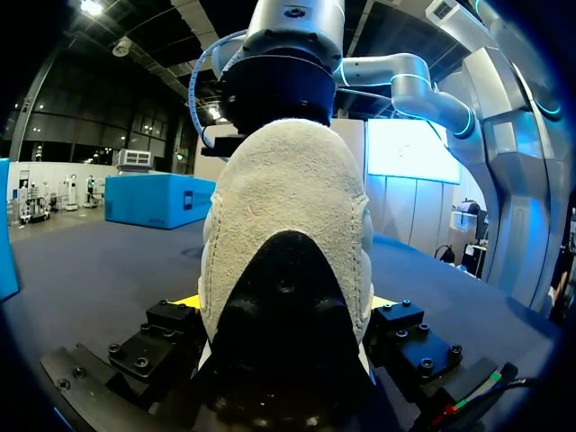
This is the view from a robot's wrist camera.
Input: What is the direct line distance between the point at (422, 99) and the shoe located at (283, 198)?
Output: approx. 0.521 meters
Input: Could you estimate how far the point at (346, 100) is from the camera?
Output: approx. 4.083 meters
Input: Depth of the shoe located at (283, 198) from the viewer?
Output: approx. 0.062 meters
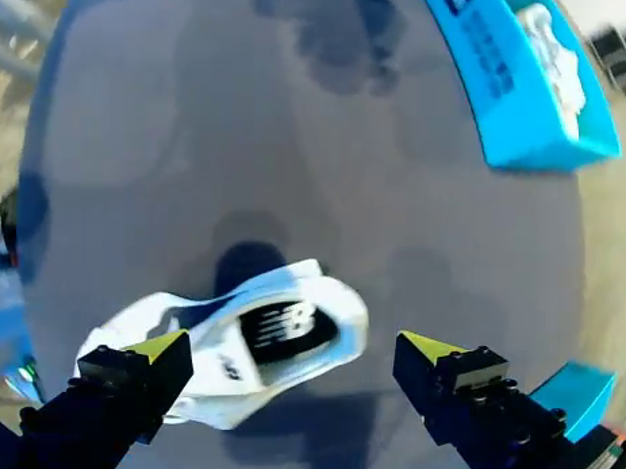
Input: What is the direct line distance between the point at (323, 33) and the point at (480, 162)?
Output: approx. 0.273 meters
Input: Could you estimate how far the point at (139, 437) is from the camera?
Output: approx. 0.056 meters
Input: Depth of the point at (376, 14) from the viewer?
Output: approx. 0.324 meters
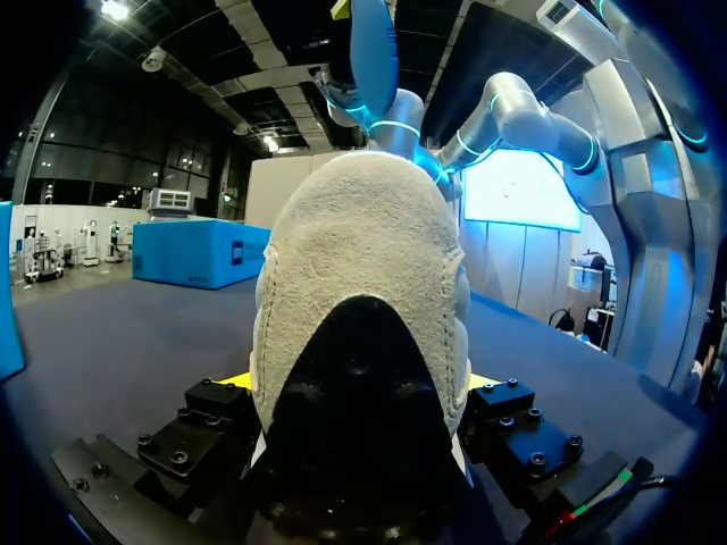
Input: What is the direct line distance between the point at (517, 235) and the shoe located at (358, 329)?
Output: approx. 2.557 meters
Input: Could you estimate how far the point at (302, 313) is from the camera?
Output: approx. 0.065 meters
Input: Depth of the shoe located at (358, 329) from the viewer?
Output: approx. 0.058 meters
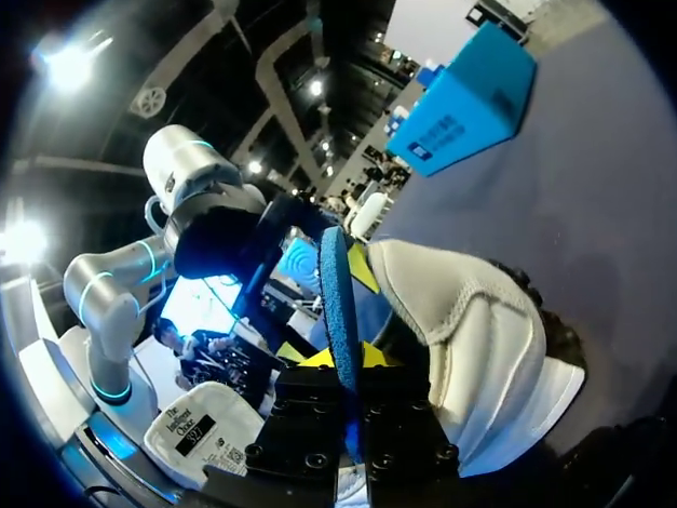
Input: What is the direct line distance between the point at (294, 210) and the point at (307, 420)?
Output: approx. 0.150 meters
Input: Could you estimate how far the point at (254, 397) is from the camera?
Output: approx. 1.250 meters
Input: Depth of the point at (294, 210) from the viewer?
Output: approx. 0.177 meters
